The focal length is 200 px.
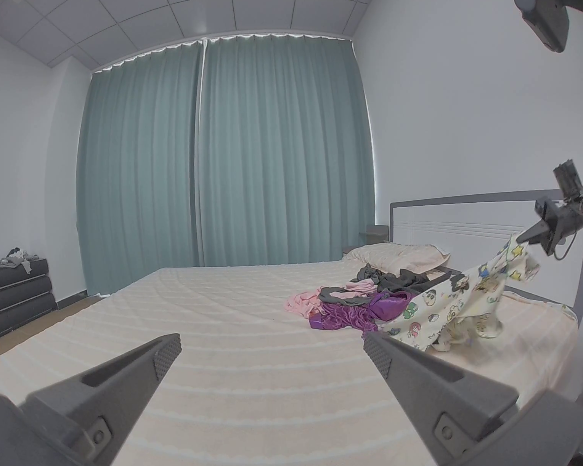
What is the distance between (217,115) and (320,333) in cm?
201.2

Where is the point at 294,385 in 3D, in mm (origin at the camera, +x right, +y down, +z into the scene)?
(13, 331, 364)

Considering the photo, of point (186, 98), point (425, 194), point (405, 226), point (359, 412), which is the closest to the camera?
point (359, 412)

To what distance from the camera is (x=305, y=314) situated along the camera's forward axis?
0.664 m

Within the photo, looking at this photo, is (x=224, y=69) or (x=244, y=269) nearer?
(x=244, y=269)

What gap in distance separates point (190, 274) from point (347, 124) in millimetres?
2013

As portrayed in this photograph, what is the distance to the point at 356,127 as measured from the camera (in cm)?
188.6

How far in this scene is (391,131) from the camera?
1.562m

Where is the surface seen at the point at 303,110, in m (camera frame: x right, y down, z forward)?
(0.137, -1.223, 1.795)

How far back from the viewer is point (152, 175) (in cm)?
164.9

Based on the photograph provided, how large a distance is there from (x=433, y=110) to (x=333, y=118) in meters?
1.014

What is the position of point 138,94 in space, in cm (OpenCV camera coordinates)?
(-165.5, -157.3, 153.0)

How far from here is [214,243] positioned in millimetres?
1771

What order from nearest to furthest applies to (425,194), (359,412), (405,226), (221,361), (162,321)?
(359,412) < (221,361) < (162,321) < (425,194) < (405,226)

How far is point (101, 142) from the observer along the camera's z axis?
1.508 m

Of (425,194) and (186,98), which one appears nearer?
(425,194)

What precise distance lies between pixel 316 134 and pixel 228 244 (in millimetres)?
1371

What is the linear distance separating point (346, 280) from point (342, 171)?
1.244 meters

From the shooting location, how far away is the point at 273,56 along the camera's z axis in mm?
1718

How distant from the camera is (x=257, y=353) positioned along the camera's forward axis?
0.473 meters

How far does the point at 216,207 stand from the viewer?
175.1cm

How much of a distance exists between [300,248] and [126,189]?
191.3 cm
